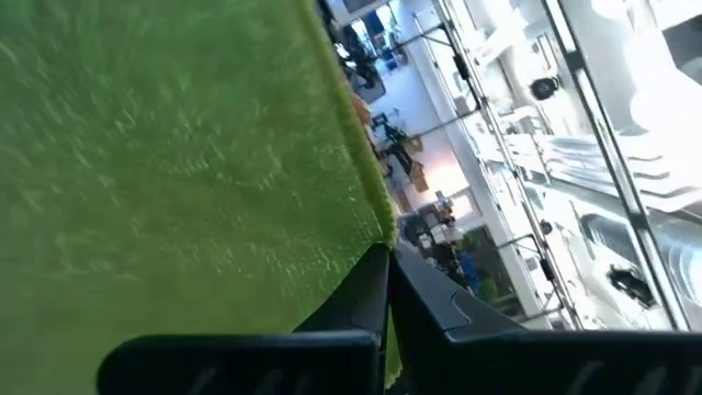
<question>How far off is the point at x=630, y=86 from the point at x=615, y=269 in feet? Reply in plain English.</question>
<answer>Measured point to point, the point at x=615, y=269 and the point at x=630, y=86 are 6.8 ft apart.</answer>
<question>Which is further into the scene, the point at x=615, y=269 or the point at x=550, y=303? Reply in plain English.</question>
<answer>Out of the point at x=615, y=269 and the point at x=550, y=303, the one further from the camera is the point at x=550, y=303.</answer>
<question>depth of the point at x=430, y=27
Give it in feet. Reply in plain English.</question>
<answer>The distance from the camera to the point at x=430, y=27 is 13.4 ft.</answer>
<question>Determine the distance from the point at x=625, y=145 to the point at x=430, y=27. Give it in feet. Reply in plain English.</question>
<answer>Between the point at x=625, y=145 and the point at x=430, y=27, the distance is 7.8 ft.</answer>
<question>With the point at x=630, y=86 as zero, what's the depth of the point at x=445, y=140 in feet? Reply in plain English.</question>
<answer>In this image, the point at x=445, y=140 is behind the point at x=630, y=86 by roughly 5.5 ft.</answer>
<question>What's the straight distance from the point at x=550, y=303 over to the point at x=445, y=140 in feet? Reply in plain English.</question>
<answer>As the crow flies, the point at x=550, y=303 to the point at x=445, y=140 is 7.8 ft.</answer>
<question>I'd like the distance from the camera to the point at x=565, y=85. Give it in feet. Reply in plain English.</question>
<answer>The distance from the camera to the point at x=565, y=85 is 11.3 ft.</answer>
